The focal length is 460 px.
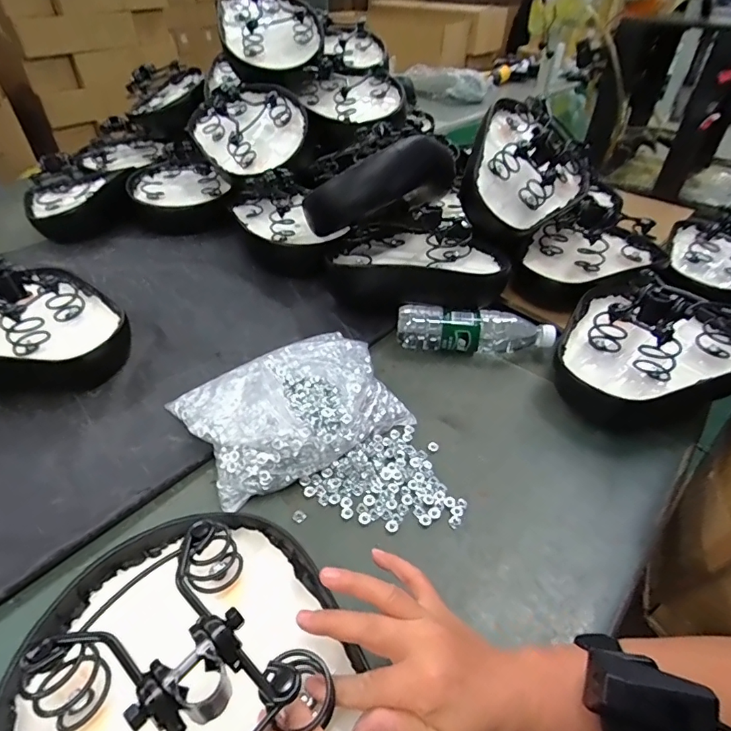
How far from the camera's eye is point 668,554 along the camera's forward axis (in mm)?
572

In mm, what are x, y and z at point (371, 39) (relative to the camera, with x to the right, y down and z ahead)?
(14, -798, 1130)

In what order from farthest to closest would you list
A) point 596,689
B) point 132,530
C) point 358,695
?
point 132,530, point 358,695, point 596,689

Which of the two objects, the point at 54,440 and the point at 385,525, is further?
the point at 54,440

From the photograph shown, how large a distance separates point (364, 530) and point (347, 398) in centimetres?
14.7

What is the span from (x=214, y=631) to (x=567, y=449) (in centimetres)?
43.8

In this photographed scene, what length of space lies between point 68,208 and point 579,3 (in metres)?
2.27

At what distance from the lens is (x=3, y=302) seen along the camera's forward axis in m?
0.56

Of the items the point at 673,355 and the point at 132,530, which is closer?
the point at 132,530

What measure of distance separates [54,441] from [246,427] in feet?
0.78

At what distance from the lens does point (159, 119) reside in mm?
1143

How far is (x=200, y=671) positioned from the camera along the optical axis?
0.28m

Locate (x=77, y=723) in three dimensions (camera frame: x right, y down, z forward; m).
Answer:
(-0.192, 0.239, 0.308)

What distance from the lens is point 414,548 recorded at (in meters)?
0.46

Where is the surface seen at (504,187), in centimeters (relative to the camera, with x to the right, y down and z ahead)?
(22.4, -28.6, 74.1)

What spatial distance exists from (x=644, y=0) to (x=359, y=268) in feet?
3.50

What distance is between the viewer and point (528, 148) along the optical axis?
707 mm

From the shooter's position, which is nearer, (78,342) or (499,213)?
(78,342)

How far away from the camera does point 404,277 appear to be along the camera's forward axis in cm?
66.5

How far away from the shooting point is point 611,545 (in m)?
0.47

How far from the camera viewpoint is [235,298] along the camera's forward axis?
0.76 meters

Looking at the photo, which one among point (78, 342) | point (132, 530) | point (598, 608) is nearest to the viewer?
point (598, 608)

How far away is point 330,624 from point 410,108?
138.5 cm
